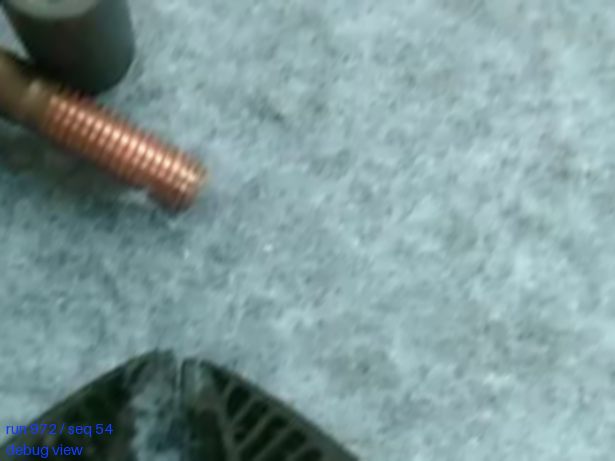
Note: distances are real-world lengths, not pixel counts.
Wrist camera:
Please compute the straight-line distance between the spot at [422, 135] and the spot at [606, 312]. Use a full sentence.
distance from the spot at [422, 135] to the spot at [606, 312] is roughly 4.2 cm
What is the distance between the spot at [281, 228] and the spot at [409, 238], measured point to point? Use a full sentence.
Between the spot at [281, 228] and the spot at [409, 238], the distance is 2.1 cm.
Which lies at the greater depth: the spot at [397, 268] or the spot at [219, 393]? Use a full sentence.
Comparing how far the spot at [397, 268] and the spot at [219, 393] are from the camera, the farther is the spot at [397, 268].
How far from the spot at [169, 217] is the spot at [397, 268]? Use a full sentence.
The vector from the spot at [397, 268] to the spot at [169, 217] has a length of 3.8 cm.
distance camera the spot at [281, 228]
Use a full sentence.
The spot at [281, 228] lies at roughly 14.1 cm from the camera.
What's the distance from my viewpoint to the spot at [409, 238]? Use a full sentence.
The camera is separated from the spot at [409, 238] by 14.3 cm.
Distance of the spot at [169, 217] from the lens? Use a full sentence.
The spot at [169, 217] lies at roughly 13.9 cm from the camera.
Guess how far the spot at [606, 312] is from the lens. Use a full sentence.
From where the picture was taken, the spot at [606, 312] is about 14.5 cm away.
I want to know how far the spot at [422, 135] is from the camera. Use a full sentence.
The estimated depth of the spot at [422, 135] from the camera is 14.6 cm.
